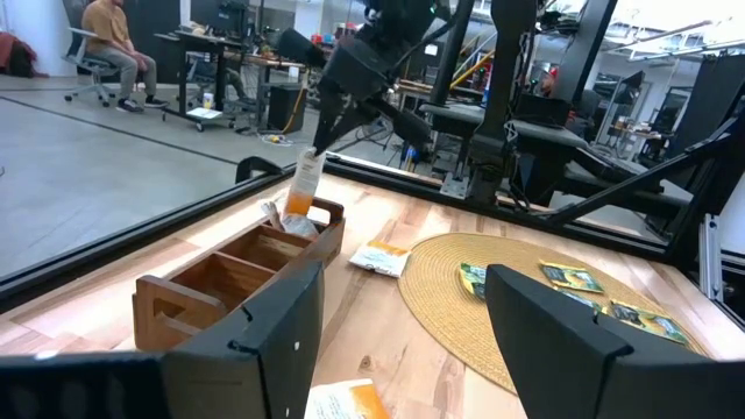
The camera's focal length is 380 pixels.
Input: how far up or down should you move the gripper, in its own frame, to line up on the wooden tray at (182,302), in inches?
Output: 4.3 inches down
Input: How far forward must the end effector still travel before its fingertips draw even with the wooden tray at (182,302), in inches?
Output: approximately 5.9 inches
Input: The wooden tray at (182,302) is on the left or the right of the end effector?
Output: left
